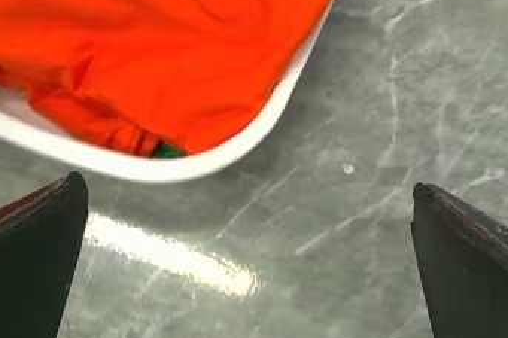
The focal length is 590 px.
In the picture, does the basket seen at (x=23, y=127) sit to the left or to the right of the jaws of the gripper?
A) left B) right
=> A) left
Quick check: if the gripper pushes 80 mm straight ahead, do the fingertips go beyond the basket seen at (x=23, y=127)?
A) No B) Yes
=> A) No
